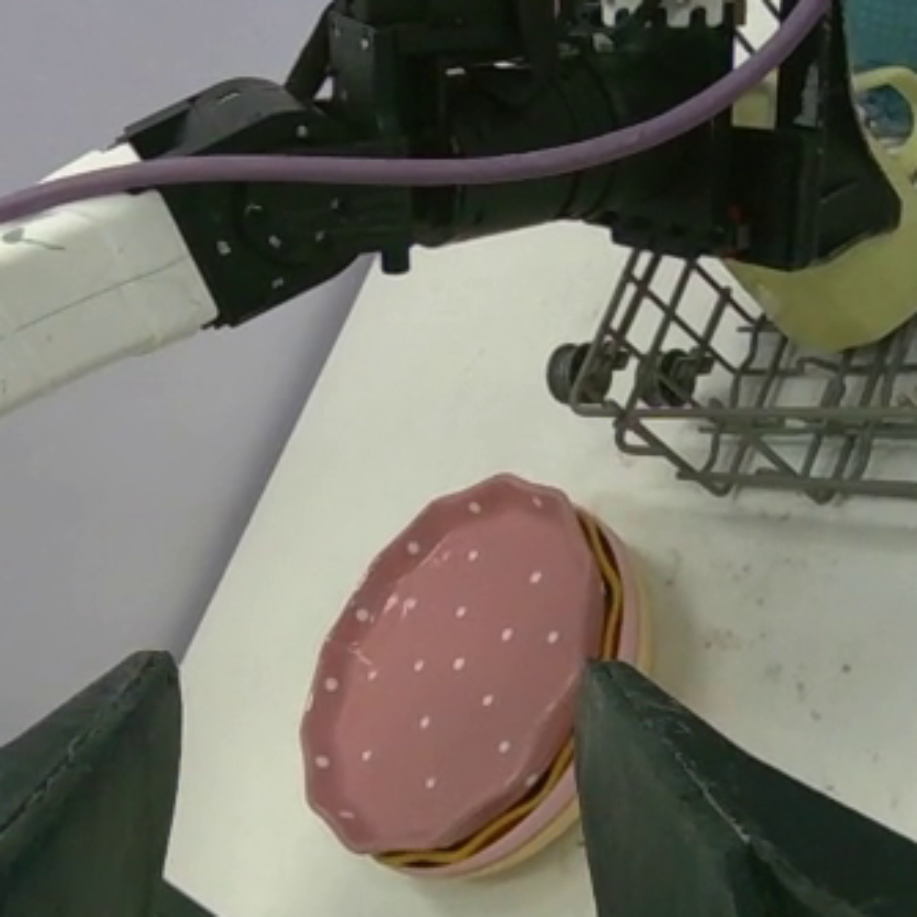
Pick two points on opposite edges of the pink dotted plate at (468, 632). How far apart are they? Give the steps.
True size ≈ 19.1 cm
Edges: (391, 852), (515, 479)
Size in the image = sqrt((515 - 391)^2 + (852 - 479)^2) = 393 px
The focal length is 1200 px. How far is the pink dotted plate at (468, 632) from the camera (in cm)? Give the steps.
Depth = focal length * true size / size in the image = 1200 * 19.1 / 393 = 58.3 cm
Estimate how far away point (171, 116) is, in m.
0.40
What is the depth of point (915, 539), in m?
0.49
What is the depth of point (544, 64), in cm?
38.2
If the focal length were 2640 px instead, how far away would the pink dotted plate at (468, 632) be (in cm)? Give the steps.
Depth = focal length * true size / size in the image = 2640 * 19.1 / 393 = 128.3 cm
